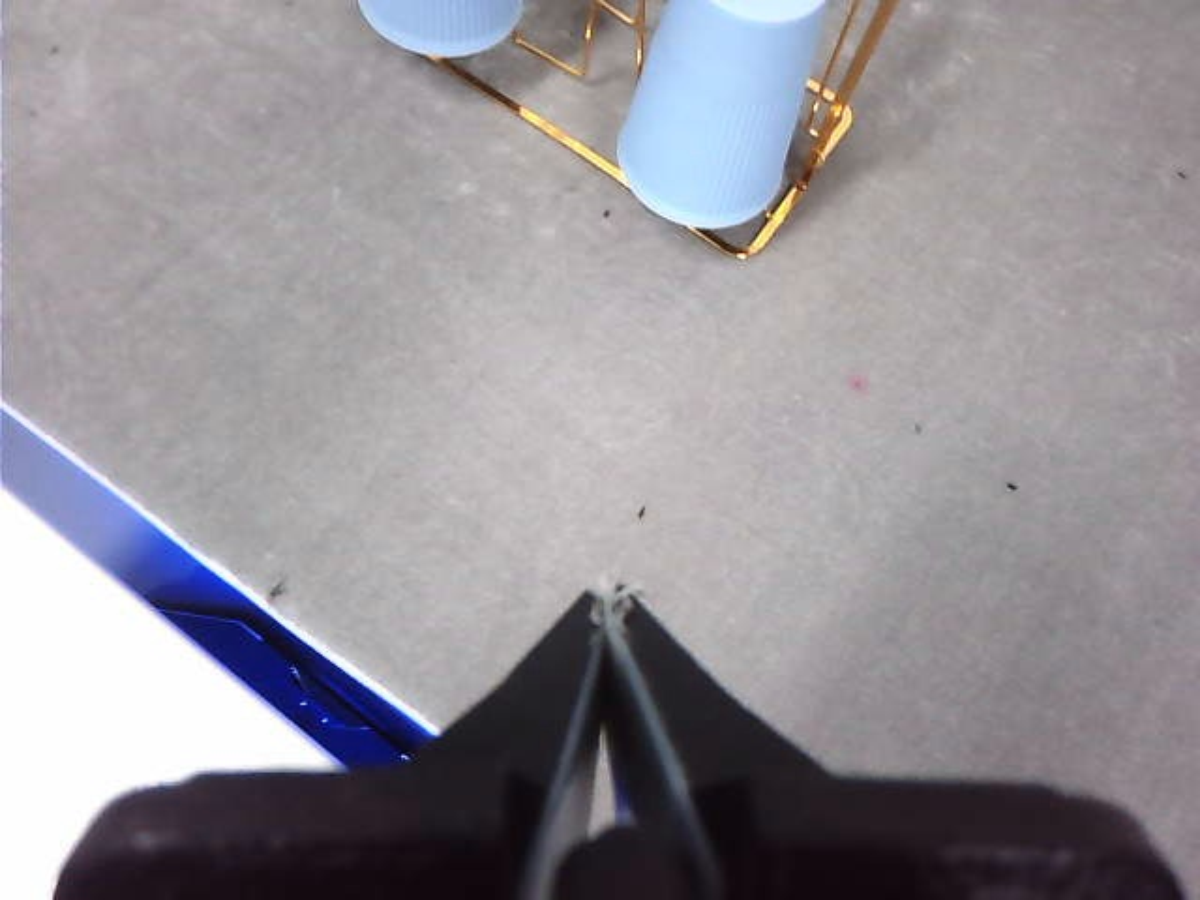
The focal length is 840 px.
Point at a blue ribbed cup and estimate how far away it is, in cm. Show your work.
Position in the image: (715, 111)
Opposite edges: (639, 82), (795, 123)
Size in the image = sqrt((795 - 639)^2 + (123 - 82)^2) = 161 px
Real size ≈ 6.9 cm
Distance from the camera = focal length * real size / size in the image = 840 * 6.9 / 161 = 36.0 cm
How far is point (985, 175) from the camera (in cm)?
48.3
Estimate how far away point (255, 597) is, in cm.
35.8
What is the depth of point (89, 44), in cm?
44.2
